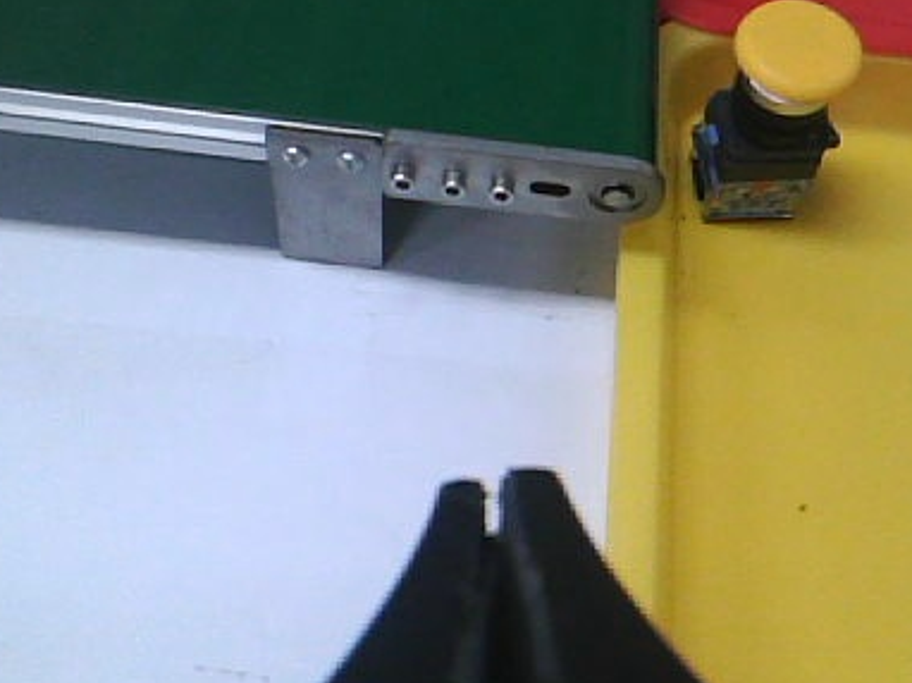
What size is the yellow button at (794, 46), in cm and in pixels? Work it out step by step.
Real span ≈ 3.6 cm
Edge pixels: (756, 8), (839, 90)
Span in the image = √((839 − 756)² + (90 − 8)²) = 117 px
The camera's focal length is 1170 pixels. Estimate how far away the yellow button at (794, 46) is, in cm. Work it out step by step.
Depth = focal length × real span ÷ span in the image = 1170 × 3.6 ÷ 117 = 36.0 cm
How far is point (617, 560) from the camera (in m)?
0.319
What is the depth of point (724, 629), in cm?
32.9
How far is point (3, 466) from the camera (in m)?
0.340
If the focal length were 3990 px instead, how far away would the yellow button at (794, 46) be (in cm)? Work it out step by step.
Depth = focal length × real span ÷ span in the image = 3990 × 3.6 ÷ 117 = 122.8 cm
